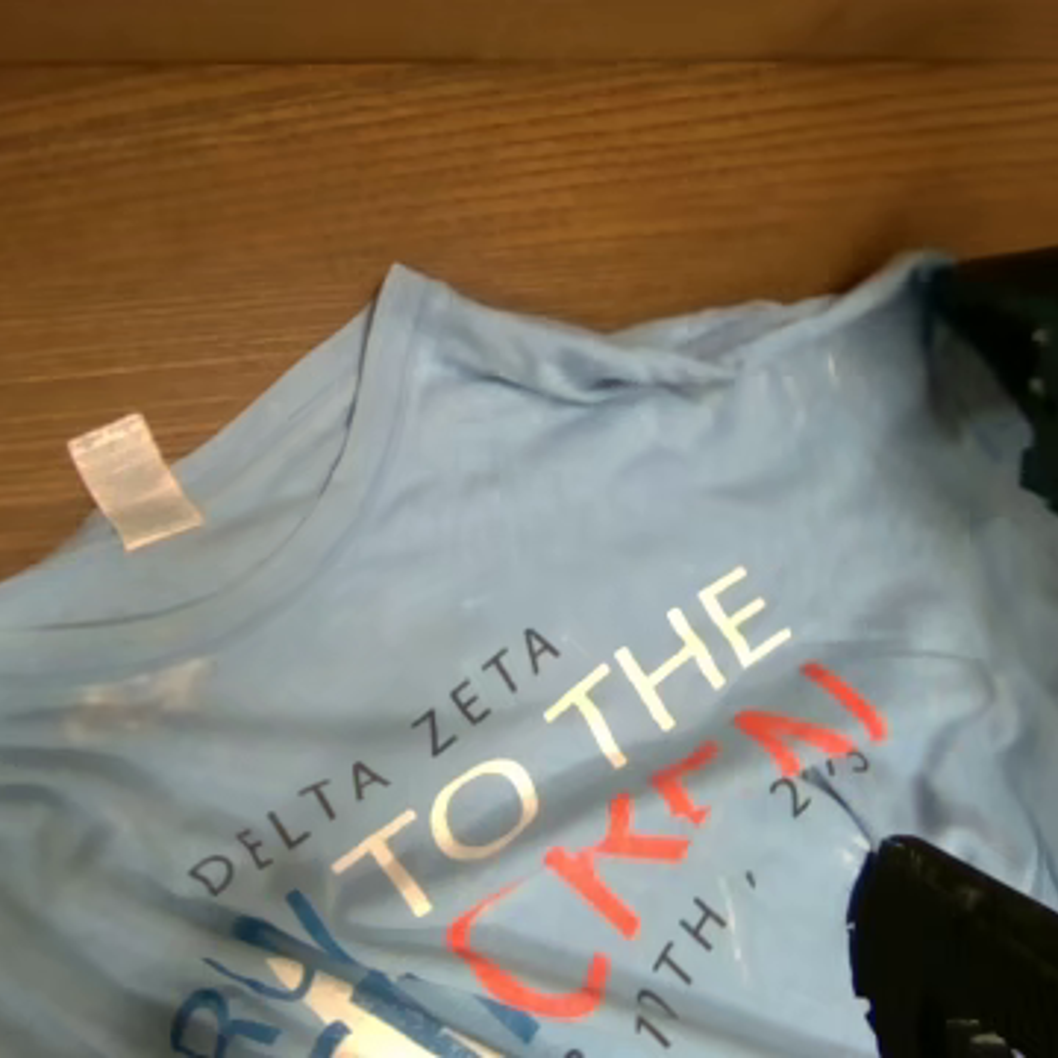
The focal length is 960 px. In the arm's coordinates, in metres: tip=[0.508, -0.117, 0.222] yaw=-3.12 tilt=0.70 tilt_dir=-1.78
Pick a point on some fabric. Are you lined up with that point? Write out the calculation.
Fabric: at (421, 768)
Where the gripper would land if it went straight down: (269, 785)
Offset right in the image ≈ 0.049 m
Offset up in the image ≈ 0.006 m
Image right, in the arm's axes = (cos(yaw), sin(yaw)) = (cos(-3.12), sin(-3.12)) = (-1.000, -0.022)
Image up, in the arm's axes = (-sin(yaw), cos(yaw)) = (0.022, -1.000)
Move = offset right × image right + offset up × image up = 0.049 × (-1.000, -0.022) + 0.006 × (0.022, -1.000) = (-0.049, -0.007) m
New position = tip + move = (0.508, -0.117) + (-0.049, -0.007) = (0.459, -0.124) m
Distance to move = √((-0.049)² + (-0.007)²) = 0.049 m
Lined up (within 0.02 m)? 0.049 ≥ 0.02, so no
